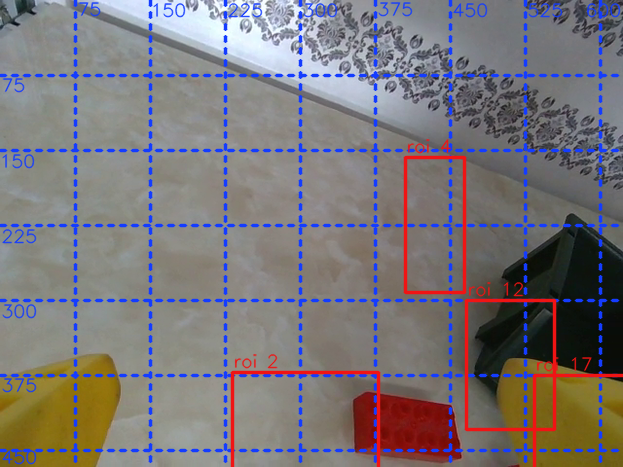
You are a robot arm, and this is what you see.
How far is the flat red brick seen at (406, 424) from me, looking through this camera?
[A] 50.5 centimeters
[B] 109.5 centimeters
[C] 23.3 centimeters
[C]
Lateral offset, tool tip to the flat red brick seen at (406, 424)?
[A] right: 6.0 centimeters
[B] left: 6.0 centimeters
[A]
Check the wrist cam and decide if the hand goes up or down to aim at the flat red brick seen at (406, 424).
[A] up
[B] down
[B]
